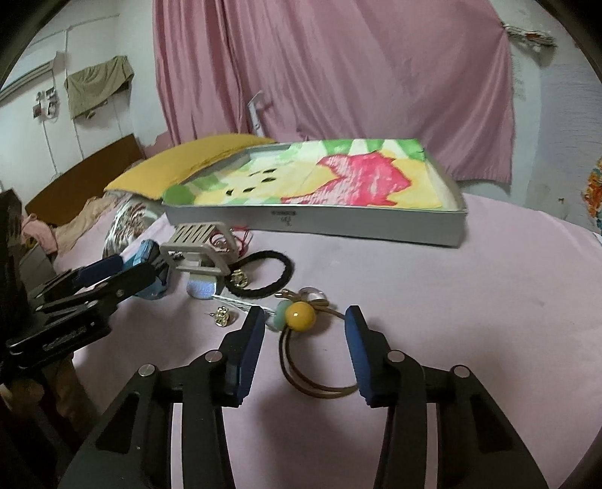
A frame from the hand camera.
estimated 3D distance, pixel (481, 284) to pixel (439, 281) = 4.0 centimeters.
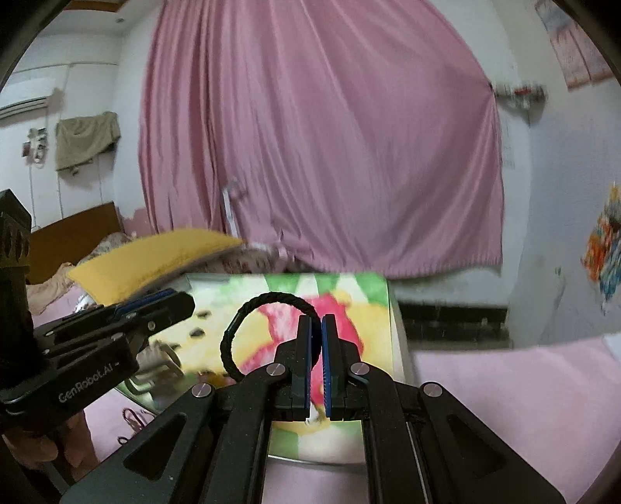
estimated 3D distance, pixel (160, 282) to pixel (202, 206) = 104.8 centimeters.
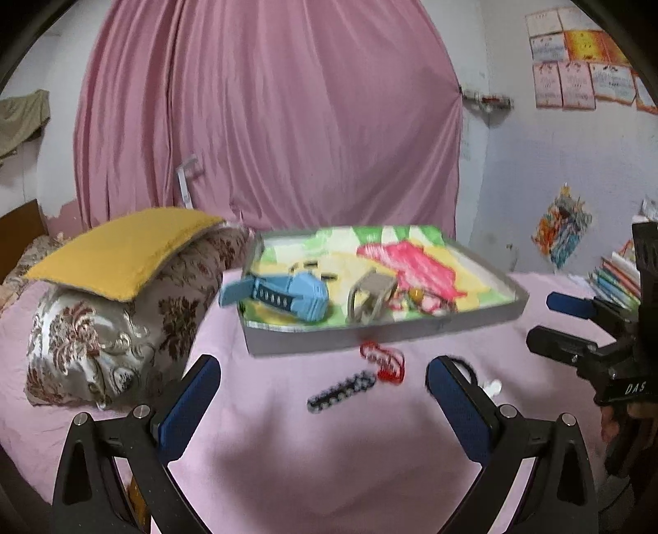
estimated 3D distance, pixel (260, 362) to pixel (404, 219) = 133.3 centimeters.
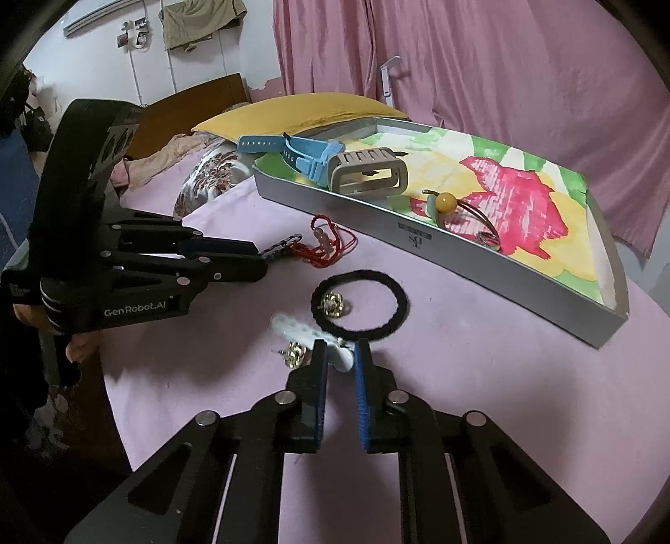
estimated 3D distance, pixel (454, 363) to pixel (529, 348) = 5.3 centimeters.
